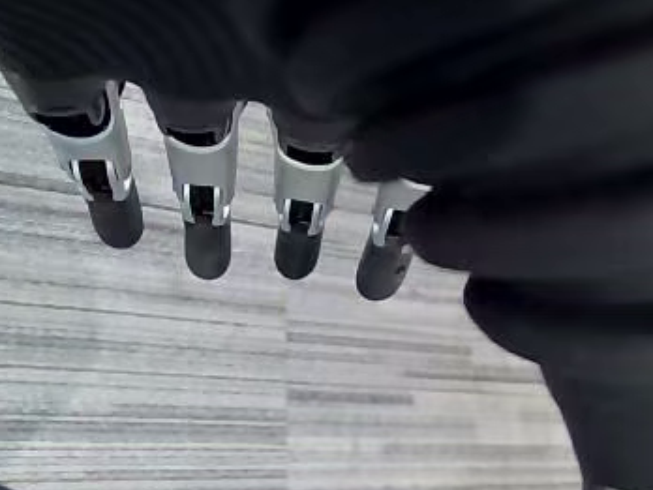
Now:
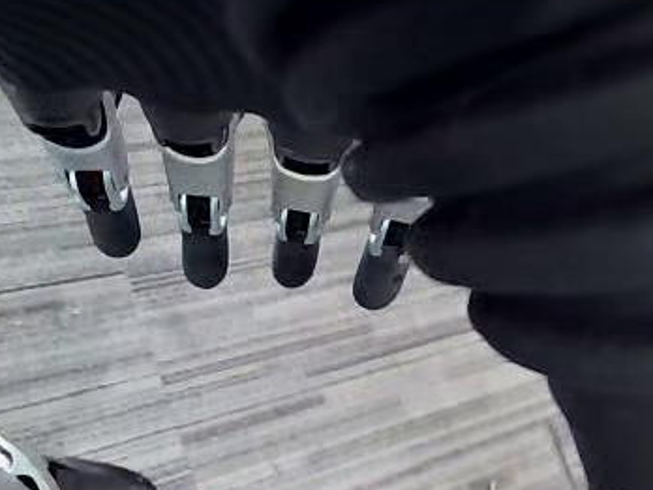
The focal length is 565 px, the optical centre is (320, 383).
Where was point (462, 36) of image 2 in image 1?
on the gripper
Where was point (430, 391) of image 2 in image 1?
[501, 424]
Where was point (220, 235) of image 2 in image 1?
on the gripper
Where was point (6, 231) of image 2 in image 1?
hidden
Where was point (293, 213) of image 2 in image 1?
on the gripper
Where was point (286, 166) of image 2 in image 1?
on the gripper
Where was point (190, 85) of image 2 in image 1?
on the gripper
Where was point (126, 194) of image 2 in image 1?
on the gripper
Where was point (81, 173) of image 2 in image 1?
on the gripper
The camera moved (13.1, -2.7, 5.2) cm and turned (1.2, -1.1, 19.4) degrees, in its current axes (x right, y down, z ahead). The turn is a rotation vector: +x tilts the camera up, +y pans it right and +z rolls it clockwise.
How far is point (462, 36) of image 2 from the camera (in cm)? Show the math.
In image 1: it moves with the camera, so can't triangulate
Depth by eye ≈ 4.7 cm
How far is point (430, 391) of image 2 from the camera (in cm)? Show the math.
In image 1: (501, 424)
Lens distortion: small
Without the rotation = (501, 424) rotated by (-1.2, 1.1, -19.4) degrees = (518, 371)
Disparity in x = 518 - 430 = 88 px
Pixels from centre = 518 - 320 = 198 px
Depth = (focal length · move right - pixels from centre · move ahead) / disparity = (565 · 13.1 - 198 · 5.2) / 88 = (7401.5 - 1029.6) / 88 = 6371.9 / 88 = 72.4 cm
